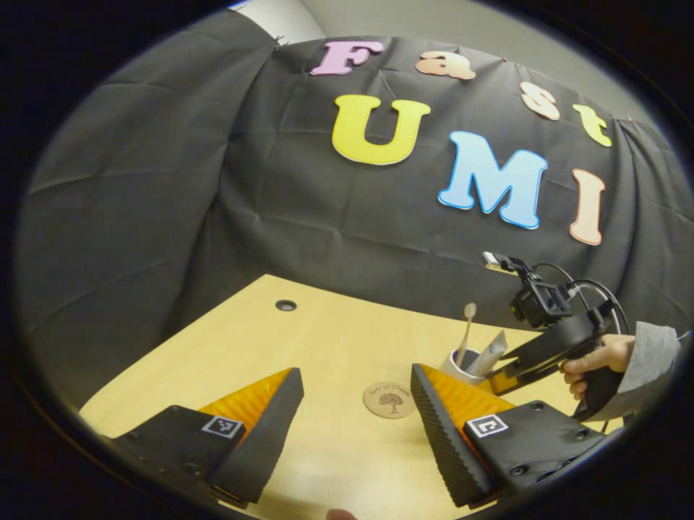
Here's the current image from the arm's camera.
The range from the camera to the surface at (x=396, y=384) is 394 millimeters.
In camera coordinates, the surface at (x=302, y=261) has a depth of 914 millimeters.
Along the camera's viewing axis, the surface at (x=376, y=164) is 820 millimeters out.
From the lens, the surface at (x=538, y=248) is about 723 millimeters away.
The estimated depth of the surface at (x=528, y=207) from the camera is 702 millimeters.
Looking through the camera, the surface at (x=427, y=147) is about 767 millimeters away.
The z-distance from the camera to the surface at (x=234, y=272) is 991 millimeters.
Taking depth into account, the surface at (x=427, y=147) and the surface at (x=396, y=384) are 895 millimeters apart.
